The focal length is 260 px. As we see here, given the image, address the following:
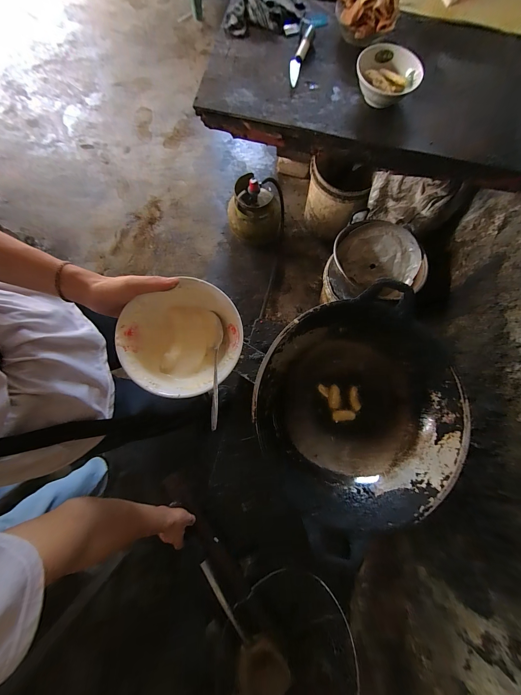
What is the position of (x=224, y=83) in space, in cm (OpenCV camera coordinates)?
(-9.9, -74.0, 72.0)

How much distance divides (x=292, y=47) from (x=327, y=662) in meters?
1.68

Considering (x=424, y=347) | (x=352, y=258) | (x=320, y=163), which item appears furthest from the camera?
(x=320, y=163)

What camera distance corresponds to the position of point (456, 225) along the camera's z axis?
103.4 centimetres

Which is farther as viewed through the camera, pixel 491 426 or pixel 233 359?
pixel 491 426

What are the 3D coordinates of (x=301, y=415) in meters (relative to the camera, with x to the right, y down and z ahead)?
(0.098, 0.156, 0.618)

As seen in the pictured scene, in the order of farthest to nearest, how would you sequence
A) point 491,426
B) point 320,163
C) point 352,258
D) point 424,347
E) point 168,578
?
1. point 320,163
2. point 168,578
3. point 352,258
4. point 491,426
5. point 424,347

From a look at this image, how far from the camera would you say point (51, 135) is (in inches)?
70.68

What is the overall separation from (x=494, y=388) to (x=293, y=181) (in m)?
1.57

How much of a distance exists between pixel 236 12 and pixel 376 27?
409mm

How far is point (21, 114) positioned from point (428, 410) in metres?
2.98

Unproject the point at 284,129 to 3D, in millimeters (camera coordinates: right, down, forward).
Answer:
(66, -591, 695)

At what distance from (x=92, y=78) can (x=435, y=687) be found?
355.5 cm

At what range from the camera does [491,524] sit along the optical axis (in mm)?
629

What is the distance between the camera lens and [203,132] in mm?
1726

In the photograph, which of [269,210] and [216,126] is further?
[269,210]

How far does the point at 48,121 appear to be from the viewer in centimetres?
184.2

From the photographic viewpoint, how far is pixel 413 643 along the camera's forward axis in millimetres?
839

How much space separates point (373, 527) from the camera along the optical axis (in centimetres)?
49.8

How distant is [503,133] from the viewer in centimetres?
71.2

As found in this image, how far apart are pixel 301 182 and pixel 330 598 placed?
6.419ft

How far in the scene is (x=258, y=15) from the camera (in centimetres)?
73.9
